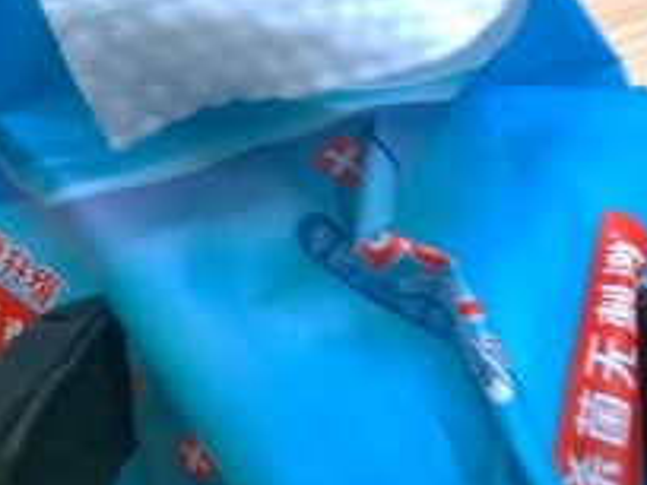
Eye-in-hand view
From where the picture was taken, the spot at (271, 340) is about 0.09 m away.
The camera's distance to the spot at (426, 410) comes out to 0.09 m.
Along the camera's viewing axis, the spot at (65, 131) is 0.08 m out.
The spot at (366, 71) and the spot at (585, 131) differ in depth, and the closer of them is the spot at (366, 71).
